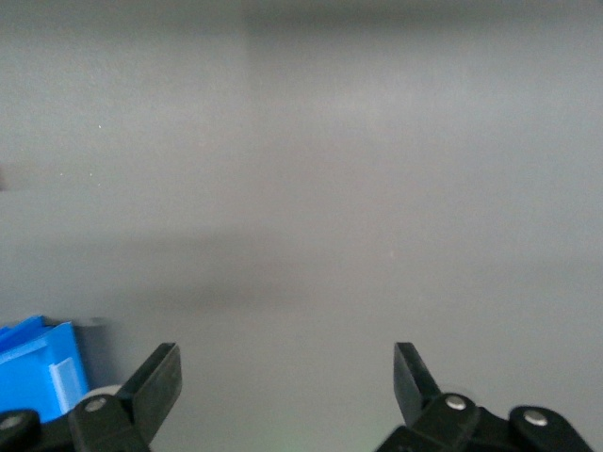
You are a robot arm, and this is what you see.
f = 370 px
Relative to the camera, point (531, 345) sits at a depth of 58.9 cm.
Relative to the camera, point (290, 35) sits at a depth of 48.1 cm.
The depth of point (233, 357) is 59.0 cm.
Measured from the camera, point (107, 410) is 10.3 cm away.
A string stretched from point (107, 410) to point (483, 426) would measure 10.5 cm.
